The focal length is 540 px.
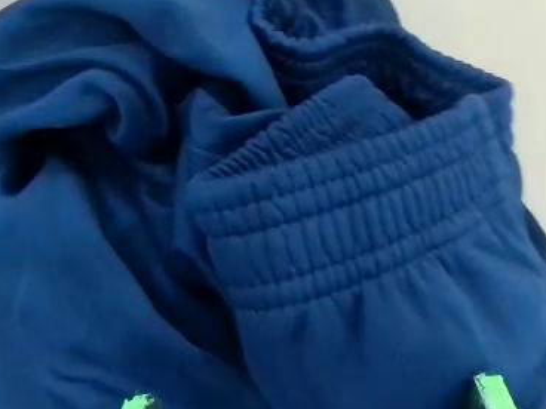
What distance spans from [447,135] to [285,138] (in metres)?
0.04

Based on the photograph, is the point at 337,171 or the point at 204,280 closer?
the point at 337,171

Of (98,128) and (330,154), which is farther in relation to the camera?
(98,128)

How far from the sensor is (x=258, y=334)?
130 mm

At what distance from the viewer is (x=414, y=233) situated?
0.435 feet

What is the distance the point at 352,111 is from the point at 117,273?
7.8 centimetres

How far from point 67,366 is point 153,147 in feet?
0.23

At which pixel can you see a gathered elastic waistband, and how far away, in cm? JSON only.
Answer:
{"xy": [358, 209], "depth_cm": 12.9}

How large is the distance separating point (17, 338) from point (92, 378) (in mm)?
28

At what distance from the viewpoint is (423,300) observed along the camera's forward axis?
131 millimetres

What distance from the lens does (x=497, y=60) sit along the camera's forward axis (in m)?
0.28

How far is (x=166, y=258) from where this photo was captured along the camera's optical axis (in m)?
0.15

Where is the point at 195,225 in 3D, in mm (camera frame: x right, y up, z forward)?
(-20, -5, 138)

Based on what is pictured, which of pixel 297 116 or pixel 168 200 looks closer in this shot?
pixel 297 116

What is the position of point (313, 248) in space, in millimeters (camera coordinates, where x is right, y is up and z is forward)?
(10, -10, 128)

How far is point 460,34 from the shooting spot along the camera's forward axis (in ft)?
0.91

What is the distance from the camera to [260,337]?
0.13 metres

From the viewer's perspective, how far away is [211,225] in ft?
0.42
